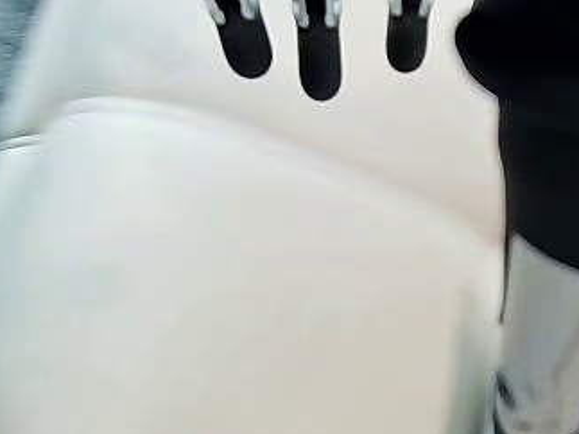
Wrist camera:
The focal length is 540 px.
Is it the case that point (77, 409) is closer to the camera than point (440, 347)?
yes
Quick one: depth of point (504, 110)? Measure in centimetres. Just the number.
6.7
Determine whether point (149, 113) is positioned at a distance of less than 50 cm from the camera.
yes
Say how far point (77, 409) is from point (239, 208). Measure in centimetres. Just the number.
10.9
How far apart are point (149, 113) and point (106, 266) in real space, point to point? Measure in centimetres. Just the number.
7.4
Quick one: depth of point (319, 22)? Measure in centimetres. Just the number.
14.6
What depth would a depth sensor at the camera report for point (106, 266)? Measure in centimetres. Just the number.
25.9
